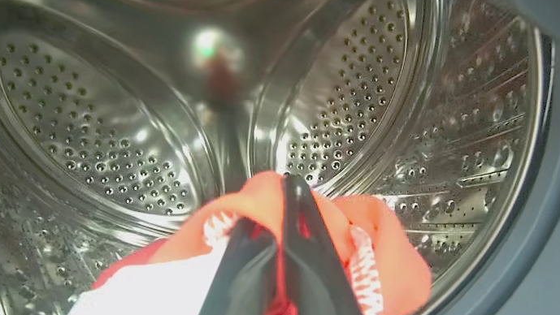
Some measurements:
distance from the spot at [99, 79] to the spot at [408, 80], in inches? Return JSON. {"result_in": 15}
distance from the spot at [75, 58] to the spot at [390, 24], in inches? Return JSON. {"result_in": 14}
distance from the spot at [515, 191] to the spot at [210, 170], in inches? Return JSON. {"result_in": 14}
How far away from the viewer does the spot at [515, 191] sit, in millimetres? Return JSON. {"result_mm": 220}
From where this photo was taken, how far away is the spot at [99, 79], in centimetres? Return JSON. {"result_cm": 45}
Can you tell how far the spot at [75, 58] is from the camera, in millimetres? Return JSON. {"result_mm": 429}
